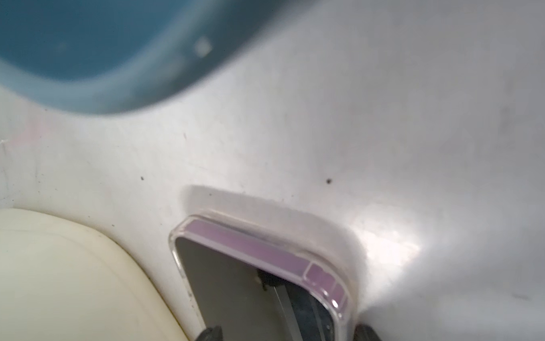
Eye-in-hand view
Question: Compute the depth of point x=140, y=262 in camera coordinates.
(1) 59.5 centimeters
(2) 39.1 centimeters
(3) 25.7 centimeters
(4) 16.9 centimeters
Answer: 4

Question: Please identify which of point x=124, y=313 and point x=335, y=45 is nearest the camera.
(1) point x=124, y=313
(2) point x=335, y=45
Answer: 2

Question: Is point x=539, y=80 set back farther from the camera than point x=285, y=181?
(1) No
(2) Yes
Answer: 1

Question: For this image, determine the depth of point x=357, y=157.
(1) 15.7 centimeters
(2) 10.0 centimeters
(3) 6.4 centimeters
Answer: 3

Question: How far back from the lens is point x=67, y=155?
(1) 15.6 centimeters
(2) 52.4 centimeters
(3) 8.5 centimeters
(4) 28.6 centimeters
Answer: 1

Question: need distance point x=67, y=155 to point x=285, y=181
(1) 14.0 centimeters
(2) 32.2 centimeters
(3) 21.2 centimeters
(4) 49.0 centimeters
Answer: 1

